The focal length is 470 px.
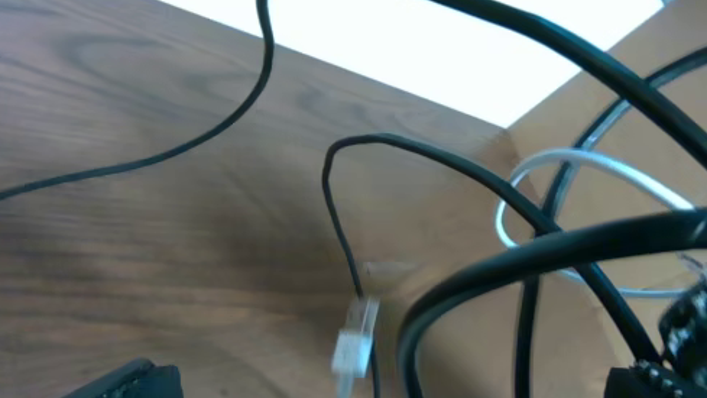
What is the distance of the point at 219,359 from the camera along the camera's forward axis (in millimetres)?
349

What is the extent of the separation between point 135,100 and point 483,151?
60.9 centimetres

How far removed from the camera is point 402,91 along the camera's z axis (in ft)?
2.505

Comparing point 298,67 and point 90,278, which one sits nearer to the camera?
point 90,278

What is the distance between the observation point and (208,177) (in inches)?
17.02

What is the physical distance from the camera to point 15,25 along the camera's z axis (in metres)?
0.393

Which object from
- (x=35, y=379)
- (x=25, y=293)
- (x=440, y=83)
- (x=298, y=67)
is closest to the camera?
(x=35, y=379)

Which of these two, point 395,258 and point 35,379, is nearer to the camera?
point 35,379

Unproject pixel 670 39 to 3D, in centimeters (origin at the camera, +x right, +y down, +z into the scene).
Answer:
(53.8, -27.2, 75.9)

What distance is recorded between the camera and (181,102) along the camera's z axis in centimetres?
45.9

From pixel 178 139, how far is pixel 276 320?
0.182m

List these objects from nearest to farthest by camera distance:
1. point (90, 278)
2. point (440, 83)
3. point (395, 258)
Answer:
1. point (90, 278)
2. point (395, 258)
3. point (440, 83)

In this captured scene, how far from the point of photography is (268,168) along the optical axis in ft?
1.586

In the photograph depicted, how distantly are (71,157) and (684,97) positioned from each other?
33.63 inches

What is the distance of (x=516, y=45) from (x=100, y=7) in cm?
58.0

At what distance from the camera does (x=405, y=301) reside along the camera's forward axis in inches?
20.07

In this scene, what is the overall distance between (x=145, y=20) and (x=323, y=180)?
231 millimetres

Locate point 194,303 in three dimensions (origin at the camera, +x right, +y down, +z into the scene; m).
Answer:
(-0.118, 0.079, 0.361)

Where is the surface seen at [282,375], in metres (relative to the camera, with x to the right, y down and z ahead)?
(-0.056, 0.141, 0.374)

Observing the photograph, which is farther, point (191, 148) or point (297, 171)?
point (297, 171)

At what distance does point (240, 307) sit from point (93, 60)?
0.798 feet

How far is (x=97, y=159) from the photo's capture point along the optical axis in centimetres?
37.5

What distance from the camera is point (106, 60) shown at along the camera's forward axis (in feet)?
1.408
